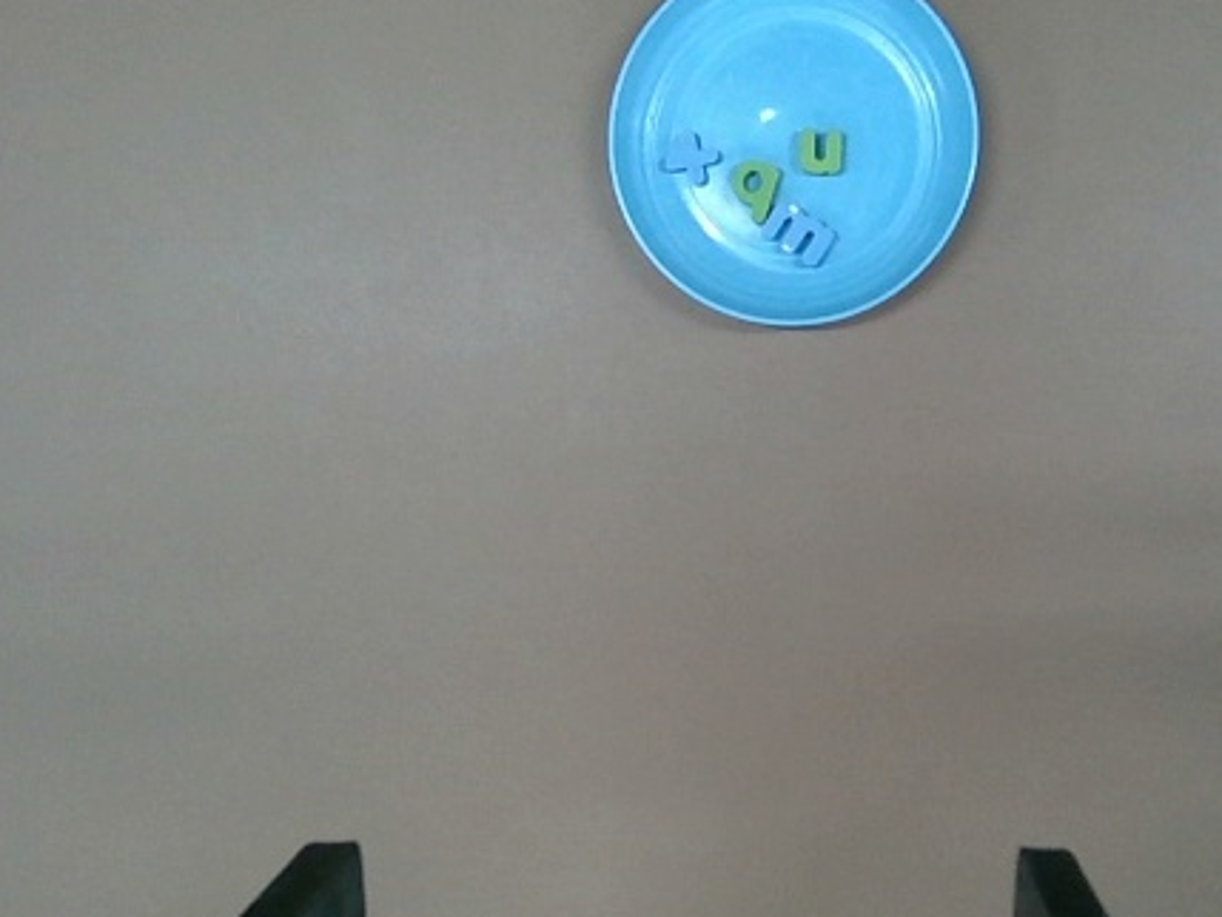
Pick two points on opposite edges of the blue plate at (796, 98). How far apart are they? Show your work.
Physical span ≈ 19.9 cm
Edges: (611, 138), (978, 138)
Span in the image = 978 − 611 = 367 px
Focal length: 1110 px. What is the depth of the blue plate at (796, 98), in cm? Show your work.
Distance from the camera = focal length × physical span ÷ span in the image = 1110 × 19.9 ÷ 367 = 60.2 cm
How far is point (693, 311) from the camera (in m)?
0.632
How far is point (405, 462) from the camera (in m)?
0.651
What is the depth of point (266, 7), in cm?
62.3
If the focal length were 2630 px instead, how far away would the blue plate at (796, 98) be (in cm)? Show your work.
Distance from the camera = focal length × physical span ÷ span in the image = 2630 × 19.9 ÷ 367 = 142.6 cm
